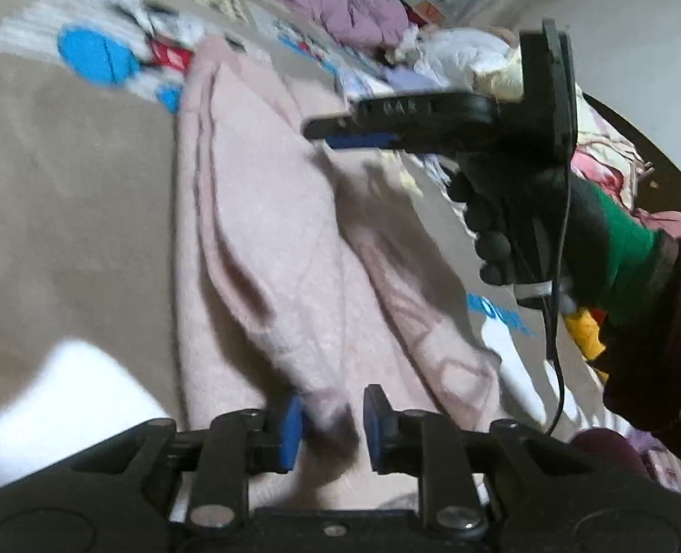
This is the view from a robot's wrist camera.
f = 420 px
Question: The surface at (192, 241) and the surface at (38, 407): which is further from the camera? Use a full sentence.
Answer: Of the surface at (192, 241) and the surface at (38, 407), the more distant from the viewpoint is the surface at (192, 241).

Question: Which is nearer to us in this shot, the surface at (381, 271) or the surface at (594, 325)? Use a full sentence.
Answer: Comparing how far the surface at (381, 271) and the surface at (594, 325) are from the camera, the nearer is the surface at (381, 271).

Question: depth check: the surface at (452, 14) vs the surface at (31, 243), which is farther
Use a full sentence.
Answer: Of the surface at (452, 14) and the surface at (31, 243), the camera is farther from the surface at (452, 14).

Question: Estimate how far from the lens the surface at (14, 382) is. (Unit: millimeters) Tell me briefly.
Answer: The camera depth at the surface at (14, 382) is 102 millimetres.

